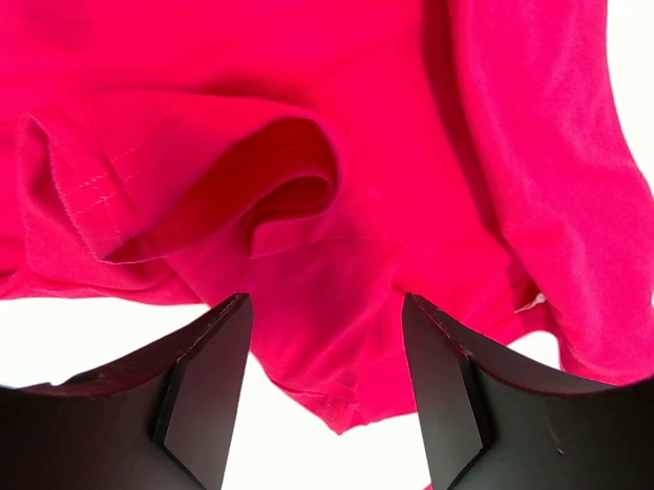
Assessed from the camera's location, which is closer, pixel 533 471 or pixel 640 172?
pixel 533 471

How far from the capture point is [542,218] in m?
0.208

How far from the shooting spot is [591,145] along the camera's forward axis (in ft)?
0.711

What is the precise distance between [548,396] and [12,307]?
0.647 ft

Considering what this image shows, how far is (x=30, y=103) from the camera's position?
0.445 ft

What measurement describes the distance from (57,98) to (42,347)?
11.2cm

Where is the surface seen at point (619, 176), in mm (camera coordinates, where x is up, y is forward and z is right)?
(39, 231, 165)

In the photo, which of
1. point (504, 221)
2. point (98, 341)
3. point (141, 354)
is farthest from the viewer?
point (504, 221)

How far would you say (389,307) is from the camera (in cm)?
23.8

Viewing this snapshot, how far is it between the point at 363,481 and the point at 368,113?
0.301m

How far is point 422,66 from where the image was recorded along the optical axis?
0.174 meters

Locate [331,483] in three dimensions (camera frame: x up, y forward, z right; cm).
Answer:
(-18.8, 32.5, 0.3)

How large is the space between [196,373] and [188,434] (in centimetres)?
1.2

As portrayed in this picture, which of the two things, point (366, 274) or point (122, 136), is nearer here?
point (122, 136)

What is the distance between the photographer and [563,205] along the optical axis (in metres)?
0.217

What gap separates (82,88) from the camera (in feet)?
0.444

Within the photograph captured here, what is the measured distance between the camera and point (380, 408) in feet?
0.937

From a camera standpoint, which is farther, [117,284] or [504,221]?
[504,221]

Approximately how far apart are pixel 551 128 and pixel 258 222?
0.148 metres

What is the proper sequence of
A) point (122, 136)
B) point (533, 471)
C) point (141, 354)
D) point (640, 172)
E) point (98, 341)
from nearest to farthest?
point (533, 471)
point (141, 354)
point (122, 136)
point (98, 341)
point (640, 172)

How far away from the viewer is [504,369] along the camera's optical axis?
0.254 ft

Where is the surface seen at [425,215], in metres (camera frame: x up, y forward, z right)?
(0.015, 0.214, 0.051)

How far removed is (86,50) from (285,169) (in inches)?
2.90
